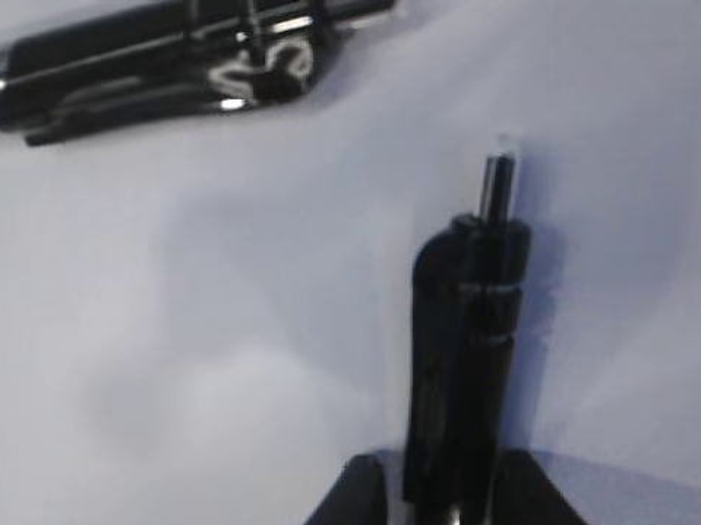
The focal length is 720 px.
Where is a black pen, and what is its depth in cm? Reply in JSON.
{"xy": [463, 380], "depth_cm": 10.3}
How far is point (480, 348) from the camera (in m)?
0.102
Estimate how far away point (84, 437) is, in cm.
12.8
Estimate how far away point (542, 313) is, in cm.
10.9
